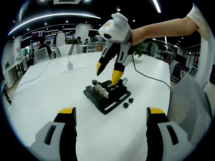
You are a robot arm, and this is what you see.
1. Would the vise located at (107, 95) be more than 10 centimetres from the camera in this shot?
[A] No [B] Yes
[B]
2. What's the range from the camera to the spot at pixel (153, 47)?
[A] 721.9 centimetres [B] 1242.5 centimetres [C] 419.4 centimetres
[C]
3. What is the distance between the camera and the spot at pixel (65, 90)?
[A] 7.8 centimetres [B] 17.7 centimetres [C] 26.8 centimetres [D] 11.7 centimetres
[C]
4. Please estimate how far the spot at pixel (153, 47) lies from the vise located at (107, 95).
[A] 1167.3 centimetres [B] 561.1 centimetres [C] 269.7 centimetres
[B]
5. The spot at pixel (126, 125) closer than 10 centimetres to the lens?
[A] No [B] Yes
[A]
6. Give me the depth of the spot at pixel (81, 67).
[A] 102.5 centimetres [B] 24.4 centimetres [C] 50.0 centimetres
[C]
